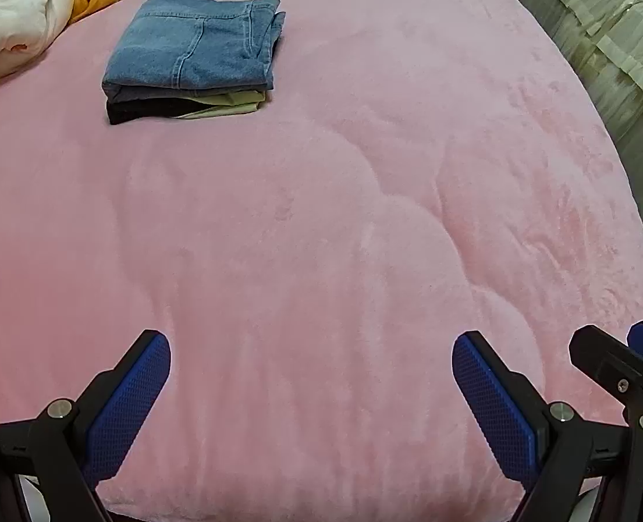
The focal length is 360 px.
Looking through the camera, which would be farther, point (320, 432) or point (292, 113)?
point (292, 113)

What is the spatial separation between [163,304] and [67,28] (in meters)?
0.850

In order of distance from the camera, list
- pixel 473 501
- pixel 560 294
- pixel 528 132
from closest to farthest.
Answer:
1. pixel 473 501
2. pixel 560 294
3. pixel 528 132

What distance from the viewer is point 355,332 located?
15.40 inches

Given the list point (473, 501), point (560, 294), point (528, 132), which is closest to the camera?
point (473, 501)

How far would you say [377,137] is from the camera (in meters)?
0.499

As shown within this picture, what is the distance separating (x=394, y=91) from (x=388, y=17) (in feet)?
0.939

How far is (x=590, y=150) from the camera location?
531mm

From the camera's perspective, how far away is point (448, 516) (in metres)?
0.319

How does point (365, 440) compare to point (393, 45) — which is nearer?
point (365, 440)

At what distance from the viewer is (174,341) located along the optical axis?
37.1cm

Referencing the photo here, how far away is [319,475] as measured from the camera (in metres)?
0.332

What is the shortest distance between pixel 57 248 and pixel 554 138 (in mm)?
828

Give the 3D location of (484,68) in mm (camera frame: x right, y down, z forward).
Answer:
(338, -382, 600)

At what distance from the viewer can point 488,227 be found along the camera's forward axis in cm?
45.0

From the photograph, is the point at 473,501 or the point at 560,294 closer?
the point at 473,501

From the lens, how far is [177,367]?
361mm

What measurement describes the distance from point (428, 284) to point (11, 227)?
0.603 metres

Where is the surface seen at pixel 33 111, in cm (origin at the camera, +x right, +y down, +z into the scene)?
(-56.4, -28.4, 49.0)

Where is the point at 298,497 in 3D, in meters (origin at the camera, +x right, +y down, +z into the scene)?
(-0.020, 0.251, 0.322)

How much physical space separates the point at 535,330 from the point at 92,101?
79.2cm

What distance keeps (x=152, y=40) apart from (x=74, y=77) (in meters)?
0.230

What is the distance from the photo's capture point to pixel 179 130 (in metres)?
0.481
